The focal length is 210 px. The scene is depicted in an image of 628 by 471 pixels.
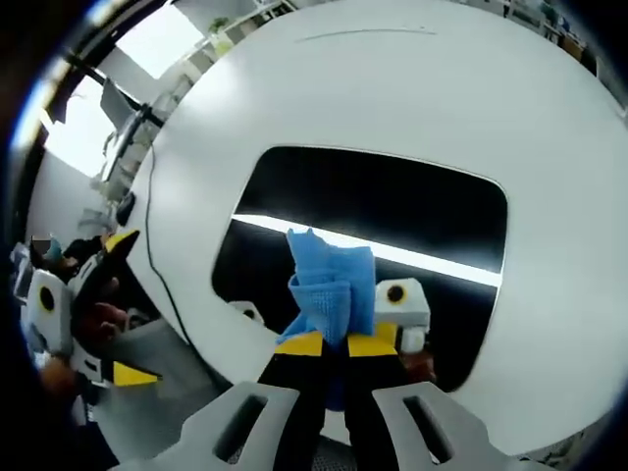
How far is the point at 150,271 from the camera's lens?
0.238 metres

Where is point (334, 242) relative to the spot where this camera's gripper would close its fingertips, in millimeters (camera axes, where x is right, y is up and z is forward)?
(-5, 54, 22)

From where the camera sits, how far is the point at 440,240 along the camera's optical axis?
4.92 inches

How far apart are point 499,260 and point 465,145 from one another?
0.101 metres

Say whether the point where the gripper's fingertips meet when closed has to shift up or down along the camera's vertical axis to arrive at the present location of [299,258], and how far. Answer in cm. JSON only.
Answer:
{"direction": "up", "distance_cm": 4.6}

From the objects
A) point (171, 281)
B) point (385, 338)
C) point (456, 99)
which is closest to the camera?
point (385, 338)

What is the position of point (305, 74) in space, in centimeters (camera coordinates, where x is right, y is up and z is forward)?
(-2.9, 24.8, 23.4)

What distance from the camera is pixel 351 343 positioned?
9.3 centimetres

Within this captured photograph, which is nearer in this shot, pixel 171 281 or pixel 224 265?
pixel 224 265

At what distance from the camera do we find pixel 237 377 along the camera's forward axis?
0.150 meters

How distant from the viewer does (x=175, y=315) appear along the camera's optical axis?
0.635 ft

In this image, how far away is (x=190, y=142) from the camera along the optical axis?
11.51 inches

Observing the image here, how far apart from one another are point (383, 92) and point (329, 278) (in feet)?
0.677

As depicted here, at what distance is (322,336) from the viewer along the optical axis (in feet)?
0.323

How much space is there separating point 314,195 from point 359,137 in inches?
2.76

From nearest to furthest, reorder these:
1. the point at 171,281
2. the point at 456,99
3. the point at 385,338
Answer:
the point at 385,338 < the point at 456,99 < the point at 171,281

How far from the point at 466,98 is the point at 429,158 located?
0.111m

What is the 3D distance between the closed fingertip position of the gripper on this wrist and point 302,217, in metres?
0.087

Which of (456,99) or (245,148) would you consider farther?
(245,148)

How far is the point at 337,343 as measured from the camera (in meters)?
0.097

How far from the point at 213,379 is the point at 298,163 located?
9.12 inches

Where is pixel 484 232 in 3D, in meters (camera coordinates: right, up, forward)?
(0.112, 0.006, 0.115)

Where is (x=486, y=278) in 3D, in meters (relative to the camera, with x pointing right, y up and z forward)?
(0.109, -0.025, 0.107)

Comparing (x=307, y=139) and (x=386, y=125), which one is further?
(x=307, y=139)

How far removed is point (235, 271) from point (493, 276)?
207mm

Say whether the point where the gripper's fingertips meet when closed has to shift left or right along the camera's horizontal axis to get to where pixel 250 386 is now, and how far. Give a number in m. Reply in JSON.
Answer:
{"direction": "left", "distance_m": 0.038}

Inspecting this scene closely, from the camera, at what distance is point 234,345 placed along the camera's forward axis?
0.159 m
